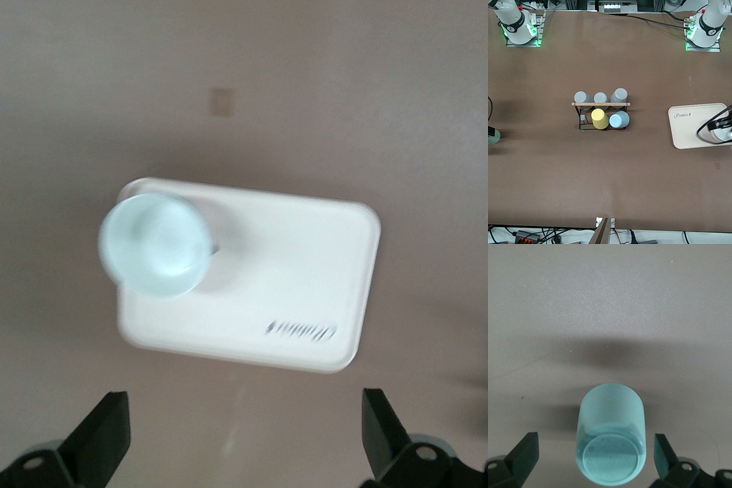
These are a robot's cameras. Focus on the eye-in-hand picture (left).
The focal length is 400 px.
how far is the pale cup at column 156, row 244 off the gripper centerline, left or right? For the pale cup at column 156, row 244: 0.129 metres left.
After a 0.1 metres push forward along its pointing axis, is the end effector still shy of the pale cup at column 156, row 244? Yes.
